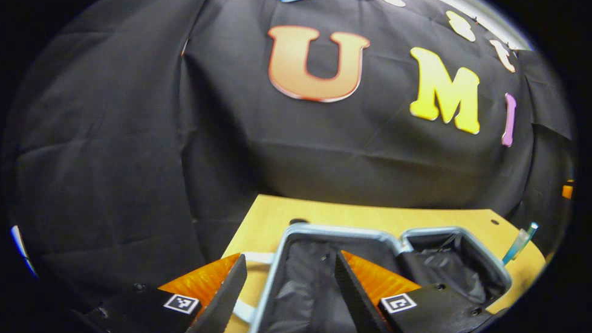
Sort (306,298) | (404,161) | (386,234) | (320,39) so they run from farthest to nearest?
(404,161)
(320,39)
(386,234)
(306,298)

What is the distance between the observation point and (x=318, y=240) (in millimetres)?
315

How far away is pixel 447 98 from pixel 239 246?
2.531 ft

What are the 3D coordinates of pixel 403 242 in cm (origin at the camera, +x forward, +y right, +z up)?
(28.7, 19.7, -15.7)

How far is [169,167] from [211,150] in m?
0.142

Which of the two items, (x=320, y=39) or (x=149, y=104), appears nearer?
(x=149, y=104)

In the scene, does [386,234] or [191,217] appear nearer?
[386,234]

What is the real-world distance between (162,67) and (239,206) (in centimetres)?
56.9

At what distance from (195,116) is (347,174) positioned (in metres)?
0.492

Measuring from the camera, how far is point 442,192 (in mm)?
553

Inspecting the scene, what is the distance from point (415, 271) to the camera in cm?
21.0

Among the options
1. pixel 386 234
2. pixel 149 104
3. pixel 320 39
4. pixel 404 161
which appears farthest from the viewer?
pixel 404 161

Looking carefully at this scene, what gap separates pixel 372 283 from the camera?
83mm

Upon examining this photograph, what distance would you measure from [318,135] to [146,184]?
51.5 cm

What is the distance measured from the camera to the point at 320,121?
0.521 metres

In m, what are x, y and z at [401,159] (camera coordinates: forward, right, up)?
(0.534, 0.327, 0.026)

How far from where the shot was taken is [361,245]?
30.4 cm

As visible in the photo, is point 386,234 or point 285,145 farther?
point 285,145

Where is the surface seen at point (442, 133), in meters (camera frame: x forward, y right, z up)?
(0.493, 0.485, 0.131)

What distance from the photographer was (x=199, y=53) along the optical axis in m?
0.427

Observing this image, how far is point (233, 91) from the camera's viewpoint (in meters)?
0.490

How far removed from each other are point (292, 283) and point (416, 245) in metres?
0.278

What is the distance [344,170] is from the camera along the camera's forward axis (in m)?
0.557
